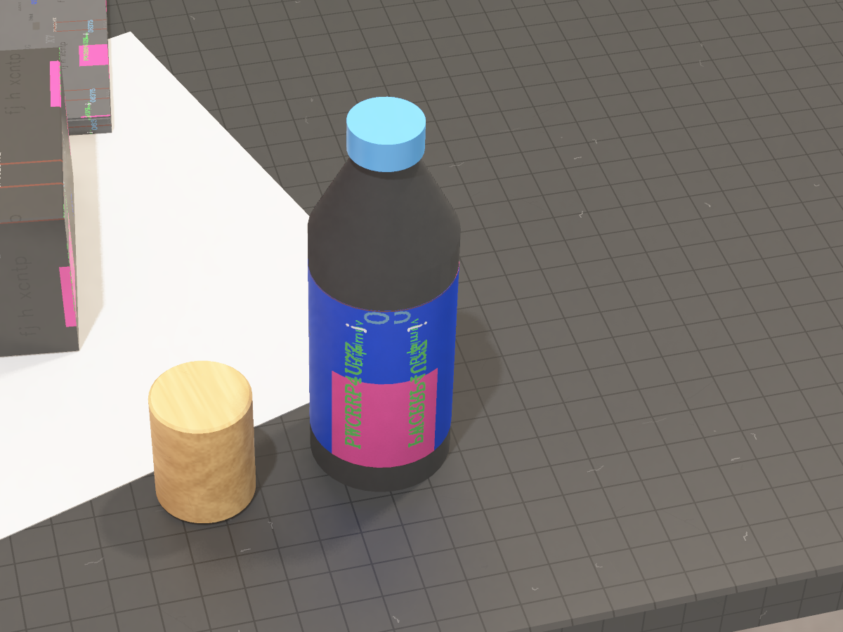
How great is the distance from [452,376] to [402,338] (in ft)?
0.171

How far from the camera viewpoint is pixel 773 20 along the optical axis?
3.830 ft

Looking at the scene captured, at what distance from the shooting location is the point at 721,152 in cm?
107.9

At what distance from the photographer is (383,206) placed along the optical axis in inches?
31.94

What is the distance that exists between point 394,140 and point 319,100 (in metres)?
0.313

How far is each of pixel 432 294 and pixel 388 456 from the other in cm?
8.7

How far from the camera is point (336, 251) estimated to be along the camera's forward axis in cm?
82.2

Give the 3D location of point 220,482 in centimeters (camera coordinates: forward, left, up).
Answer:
(86.8, 8.2, -6.8)

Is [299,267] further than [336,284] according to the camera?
Yes

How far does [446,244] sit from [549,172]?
245 mm

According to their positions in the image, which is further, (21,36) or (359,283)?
(21,36)

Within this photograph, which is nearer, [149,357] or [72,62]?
[149,357]

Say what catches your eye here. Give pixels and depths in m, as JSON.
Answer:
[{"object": "cylinder", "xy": [202, 441], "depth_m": 0.850}]

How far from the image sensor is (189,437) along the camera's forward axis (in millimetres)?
848

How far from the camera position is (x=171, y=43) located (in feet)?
3.729

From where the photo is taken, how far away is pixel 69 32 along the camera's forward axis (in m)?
1.123

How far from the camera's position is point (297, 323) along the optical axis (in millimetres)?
976

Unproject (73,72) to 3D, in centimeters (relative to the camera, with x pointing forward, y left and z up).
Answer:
(109.7, 17.9, 12.5)
